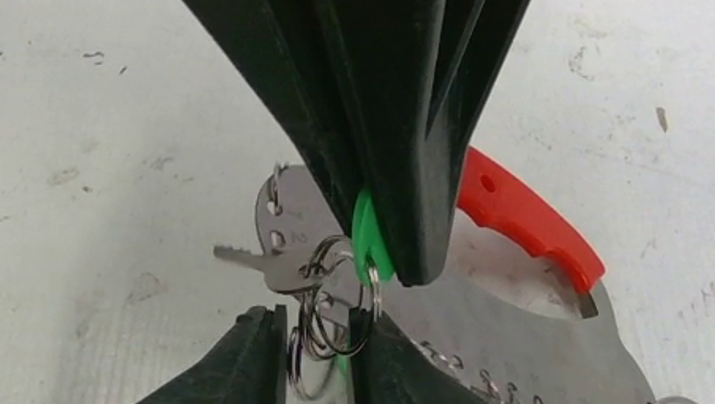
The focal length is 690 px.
Which has the lower depth value, the surface at (190, 134) or the surface at (212, 385)?
a: the surface at (190, 134)
b: the surface at (212, 385)
-> b
The surface at (341, 215) or the surface at (267, 398): which one is farther away from the camera?
a: the surface at (267, 398)
b: the surface at (341, 215)
-> b
Depth to the surface at (82, 71), please.
a: 457 millimetres
b: 178 millimetres
c: 732 millimetres
d: 285 millimetres
-> d
Which lies at the greater depth: the surface at (426, 97) or the surface at (376, 242)?
a: the surface at (376, 242)
b: the surface at (426, 97)
-> a
What's the spatial distance between the surface at (341, 215) and the surface at (212, 385)?
a: 173 millimetres
b: 43 millimetres
c: 347 millimetres
d: 86 millimetres
-> b
Estimate how far the surface at (426, 97) lies from the surface at (267, 398) in the physical scene.
a: 225 millimetres
b: 105 millimetres
c: 480 millimetres
d: 49 millimetres
-> d
How far are the surface at (82, 71) and the surface at (190, 134) from each other?
a: 14 millimetres
b: 36 millimetres
c: 59 millimetres
d: 22 millimetres
-> c
